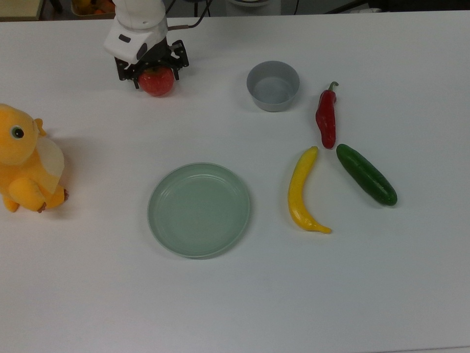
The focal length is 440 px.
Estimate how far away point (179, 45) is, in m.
0.92
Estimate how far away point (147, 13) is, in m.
0.76
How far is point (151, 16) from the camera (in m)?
0.77
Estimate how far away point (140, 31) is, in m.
0.78
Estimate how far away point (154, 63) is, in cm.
91.9
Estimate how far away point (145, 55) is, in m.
0.85
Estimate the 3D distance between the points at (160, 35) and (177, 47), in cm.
9.8
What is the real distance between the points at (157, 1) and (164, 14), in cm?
5.1
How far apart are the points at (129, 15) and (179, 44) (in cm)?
16.9
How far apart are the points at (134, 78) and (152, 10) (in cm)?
22.4
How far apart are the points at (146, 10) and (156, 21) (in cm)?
4.0
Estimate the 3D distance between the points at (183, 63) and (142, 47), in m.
0.17
